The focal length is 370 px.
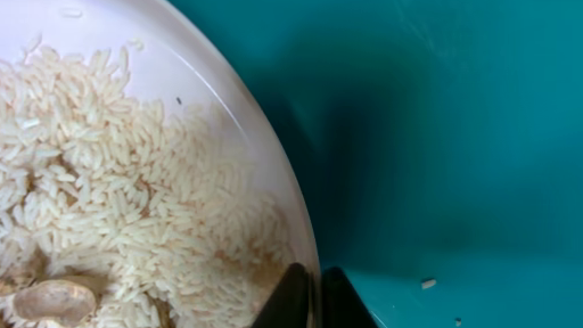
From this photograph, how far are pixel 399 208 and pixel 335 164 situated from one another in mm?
22

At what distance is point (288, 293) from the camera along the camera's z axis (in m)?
0.077

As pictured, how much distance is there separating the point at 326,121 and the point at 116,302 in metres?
0.081

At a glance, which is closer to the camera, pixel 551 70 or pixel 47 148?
pixel 551 70

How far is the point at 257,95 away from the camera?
0.108 meters

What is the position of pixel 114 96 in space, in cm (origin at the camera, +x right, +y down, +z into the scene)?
(-5.0, -1.9, 10.8)

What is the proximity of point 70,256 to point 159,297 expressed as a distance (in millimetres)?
29

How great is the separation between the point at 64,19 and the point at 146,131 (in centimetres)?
4.0

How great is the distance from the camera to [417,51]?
97 mm

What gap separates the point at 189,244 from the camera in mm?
110

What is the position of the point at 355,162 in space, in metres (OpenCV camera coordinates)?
(0.019, -0.001, 0.106)

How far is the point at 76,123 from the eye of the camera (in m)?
0.110

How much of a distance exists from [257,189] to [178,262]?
3.2 centimetres

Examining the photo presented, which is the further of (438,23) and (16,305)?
(16,305)

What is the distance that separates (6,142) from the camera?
0.370ft

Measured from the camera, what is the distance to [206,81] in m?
0.105

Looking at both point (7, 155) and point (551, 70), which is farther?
point (7, 155)

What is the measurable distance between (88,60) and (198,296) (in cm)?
7.5

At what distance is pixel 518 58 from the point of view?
0.302 ft

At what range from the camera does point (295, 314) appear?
0.228 ft

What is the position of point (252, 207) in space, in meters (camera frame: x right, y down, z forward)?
(-0.011, 0.012, 0.107)
